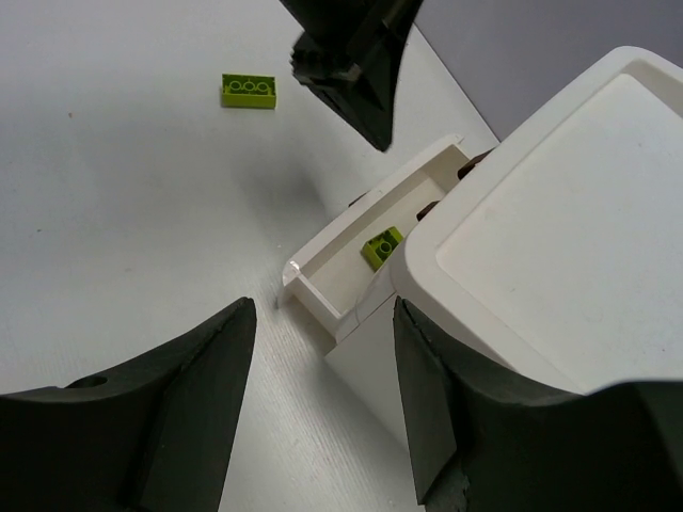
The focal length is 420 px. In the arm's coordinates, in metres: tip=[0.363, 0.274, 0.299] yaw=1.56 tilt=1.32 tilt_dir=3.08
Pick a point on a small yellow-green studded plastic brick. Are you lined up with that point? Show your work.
Small yellow-green studded plastic brick: at (242, 91)
Going straight down, the gripper lands at: (270, 398)
Offset right in the picture ≈ -0.064 m
Offset up in the picture ≈ 0.349 m
Picture right, in the arm's axes = (cos(yaw), sin(yaw)) = (cos(1.56), sin(1.56)) = (0.011, 1.000)
Picture up, in the arm's axes = (-sin(yaw), cos(yaw)) = (-1.000, 0.011)
Move = offset right × picture right + offset up × picture up = -0.064 × (0.011, 1.000) + 0.349 × (-1.000, 0.011) = (-0.350, -0.060) m
Goal = tip + move = (0.363, 0.274) + (-0.350, -0.060) = (0.013, 0.214) m
Length of the move = √((-0.350)² + (-0.060)²) = 0.355 m
Lined up (within 0.02 m)? 0.355 ≥ 0.02, so no
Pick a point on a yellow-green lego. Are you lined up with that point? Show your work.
Yellow-green lego: at (378, 250)
Going straight down, the gripper lands at: (270, 398)
Offset right in the picture ≈ 0.099 m
Offset up in the picture ≈ 0.153 m
Picture right, in the arm's axes = (cos(yaw), sin(yaw)) = (cos(1.56), sin(1.56)) = (0.011, 1.000)
Picture up, in the arm's axes = (-sin(yaw), cos(yaw)) = (-1.000, 0.011)
Move = offset right × picture right + offset up × picture up = 0.099 × (0.011, 1.000) + 0.153 × (-1.000, 0.011) = (-0.152, 0.101) m
Goal = tip + move = (0.363, 0.274) + (-0.152, 0.101) = (0.211, 0.375) m
Length of the move = √((-0.152)² + 0.101²) = 0.182 m
Lined up (within 0.02 m)? 0.182 ≥ 0.02, so no
